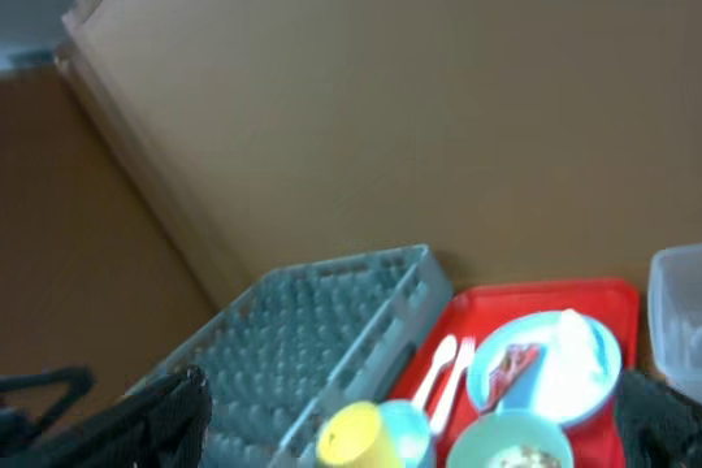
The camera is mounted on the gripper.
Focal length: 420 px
Right now, the mint green bowl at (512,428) is 40 cm from the gripper tips.
